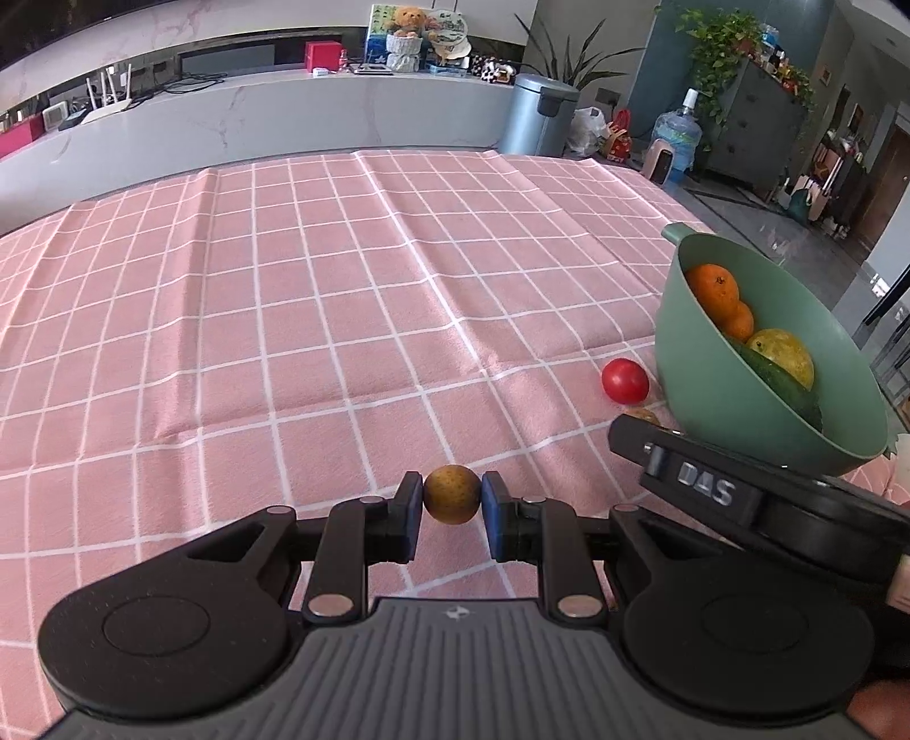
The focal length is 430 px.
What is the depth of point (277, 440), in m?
0.19
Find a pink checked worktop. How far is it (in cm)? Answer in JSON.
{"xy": [285, 319], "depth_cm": 24.1}
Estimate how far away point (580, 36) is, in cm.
151.9
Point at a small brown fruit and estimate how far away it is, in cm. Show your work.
Position in the image: (453, 494)
Edge pixels: (452, 464), (452, 525)
Span in pixels = 525 - 464 = 61 px
True span: about 2.1 cm
Distance from the camera = focal length * true span / span in pixels = 430 * 2.1 / 61 = 14.8 cm
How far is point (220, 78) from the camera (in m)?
1.12
